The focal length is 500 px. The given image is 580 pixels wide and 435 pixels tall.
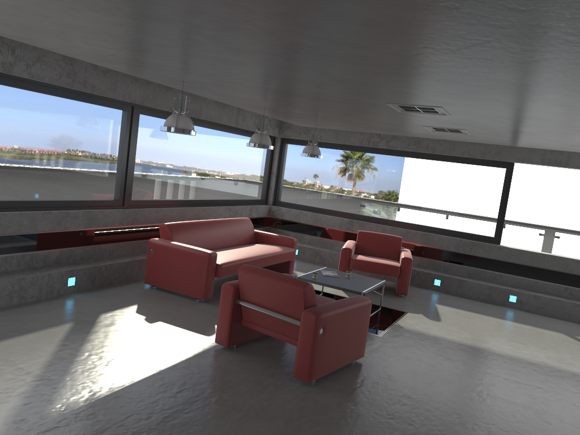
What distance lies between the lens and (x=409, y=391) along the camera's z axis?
4.58 meters

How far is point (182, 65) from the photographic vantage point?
444 cm

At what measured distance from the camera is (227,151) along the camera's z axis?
945 centimetres

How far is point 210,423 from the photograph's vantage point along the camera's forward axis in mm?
3582

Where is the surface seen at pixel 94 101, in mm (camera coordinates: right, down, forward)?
(-2523, -1500, 6475)

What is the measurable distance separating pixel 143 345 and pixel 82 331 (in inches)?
26.8

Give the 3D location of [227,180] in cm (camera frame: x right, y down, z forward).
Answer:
(-119, -70, 963)

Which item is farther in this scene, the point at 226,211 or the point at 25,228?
the point at 226,211

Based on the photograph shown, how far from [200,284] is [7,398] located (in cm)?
301

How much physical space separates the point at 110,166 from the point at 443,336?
500 centimetres

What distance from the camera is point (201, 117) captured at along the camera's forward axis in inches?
329

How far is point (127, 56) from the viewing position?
4.35 meters

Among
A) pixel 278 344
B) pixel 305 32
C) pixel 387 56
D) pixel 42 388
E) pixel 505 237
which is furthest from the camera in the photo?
pixel 505 237

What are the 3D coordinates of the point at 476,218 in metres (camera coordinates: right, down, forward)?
(3.44, 0.02, 9.29)

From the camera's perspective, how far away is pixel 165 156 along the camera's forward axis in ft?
26.0

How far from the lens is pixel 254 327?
4946 millimetres

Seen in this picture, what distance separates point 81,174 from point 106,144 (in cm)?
55

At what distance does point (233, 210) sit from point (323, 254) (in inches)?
78.8

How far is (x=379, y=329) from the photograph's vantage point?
6320 millimetres

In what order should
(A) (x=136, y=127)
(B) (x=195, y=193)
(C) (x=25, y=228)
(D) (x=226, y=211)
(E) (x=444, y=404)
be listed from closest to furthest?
(E) (x=444, y=404) → (C) (x=25, y=228) → (A) (x=136, y=127) → (B) (x=195, y=193) → (D) (x=226, y=211)

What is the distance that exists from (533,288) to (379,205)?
3.15 metres

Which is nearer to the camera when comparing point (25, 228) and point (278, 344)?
point (278, 344)

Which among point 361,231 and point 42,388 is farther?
point 361,231
